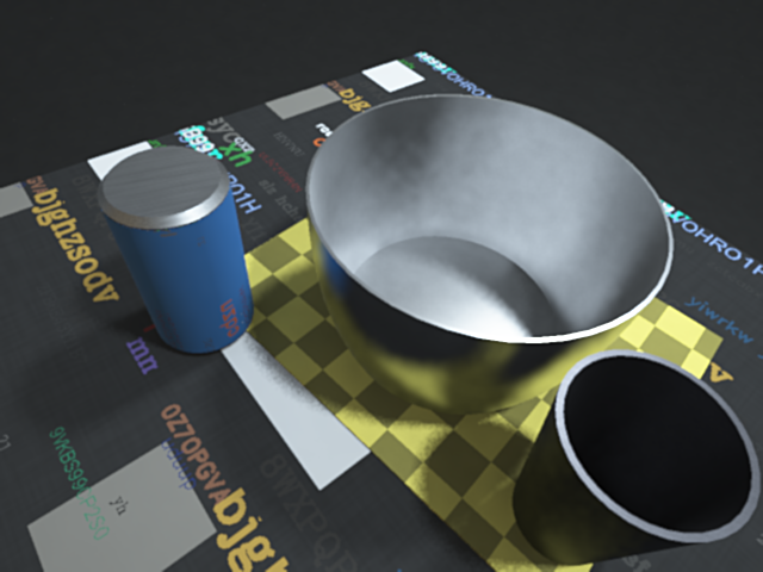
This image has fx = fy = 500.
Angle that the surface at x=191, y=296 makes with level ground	90 deg
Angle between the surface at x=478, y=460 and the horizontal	0 deg
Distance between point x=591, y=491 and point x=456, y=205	0.262 meters
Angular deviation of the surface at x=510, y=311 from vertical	90 deg
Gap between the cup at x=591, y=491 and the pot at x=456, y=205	0.006 meters
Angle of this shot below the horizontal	50 deg
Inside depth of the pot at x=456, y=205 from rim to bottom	0.116 meters
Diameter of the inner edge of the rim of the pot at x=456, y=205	0.200 meters
